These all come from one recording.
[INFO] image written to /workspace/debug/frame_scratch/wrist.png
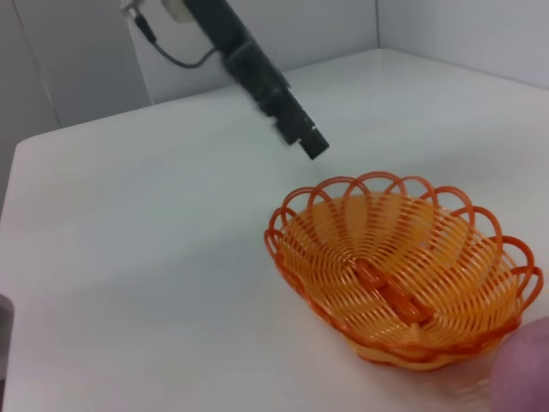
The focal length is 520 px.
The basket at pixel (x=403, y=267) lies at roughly 32.8cm from the camera.
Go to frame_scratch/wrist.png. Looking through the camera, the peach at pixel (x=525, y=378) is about 20.1cm away.
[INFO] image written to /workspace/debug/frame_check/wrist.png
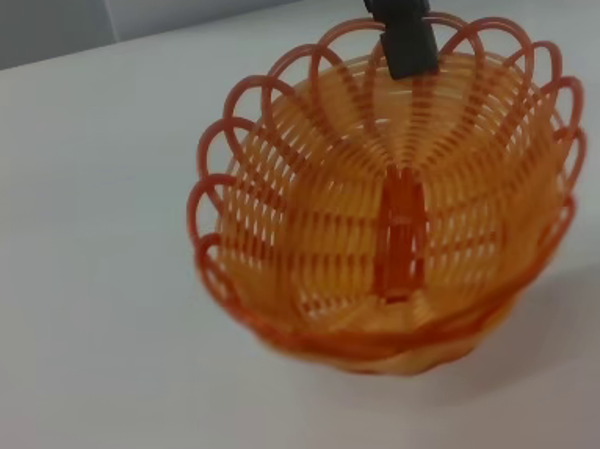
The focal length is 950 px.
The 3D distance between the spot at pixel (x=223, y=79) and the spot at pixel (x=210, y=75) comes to 1.3cm.
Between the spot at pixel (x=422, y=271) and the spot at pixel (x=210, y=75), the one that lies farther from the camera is the spot at pixel (x=210, y=75).
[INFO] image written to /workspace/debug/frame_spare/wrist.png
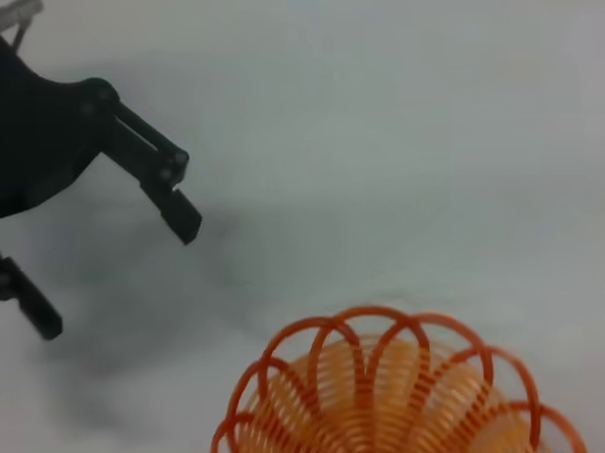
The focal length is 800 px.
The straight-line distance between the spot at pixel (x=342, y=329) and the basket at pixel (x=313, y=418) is 3.6cm.
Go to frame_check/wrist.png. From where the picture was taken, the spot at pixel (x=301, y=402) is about 33.5cm away.
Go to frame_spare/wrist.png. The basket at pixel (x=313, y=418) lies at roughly 30.7cm from the camera.
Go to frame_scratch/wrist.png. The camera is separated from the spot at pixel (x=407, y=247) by 33.9cm.
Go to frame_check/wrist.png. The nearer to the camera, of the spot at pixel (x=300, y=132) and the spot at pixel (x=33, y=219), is the spot at pixel (x=300, y=132).
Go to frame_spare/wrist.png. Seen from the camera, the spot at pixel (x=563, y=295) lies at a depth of 36.0cm.
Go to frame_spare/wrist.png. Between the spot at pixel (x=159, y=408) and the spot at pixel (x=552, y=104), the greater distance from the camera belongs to the spot at pixel (x=552, y=104).
